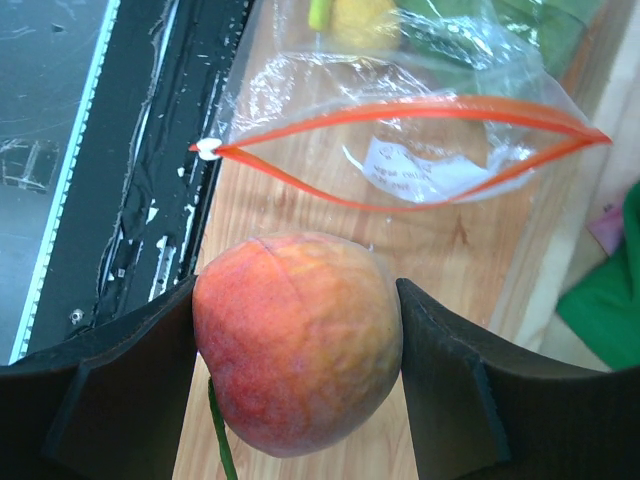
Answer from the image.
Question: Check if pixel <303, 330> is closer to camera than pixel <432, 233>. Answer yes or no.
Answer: yes

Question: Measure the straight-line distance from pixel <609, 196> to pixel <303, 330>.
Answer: 29.8 centimeters

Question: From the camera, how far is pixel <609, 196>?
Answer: 29.1 centimeters

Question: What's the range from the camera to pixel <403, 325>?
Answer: 12.9 centimeters

